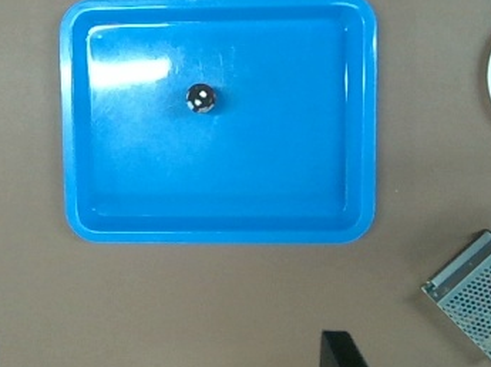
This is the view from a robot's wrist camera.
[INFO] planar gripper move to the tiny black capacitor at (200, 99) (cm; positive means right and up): 2, 8
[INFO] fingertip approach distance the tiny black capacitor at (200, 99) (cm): 41
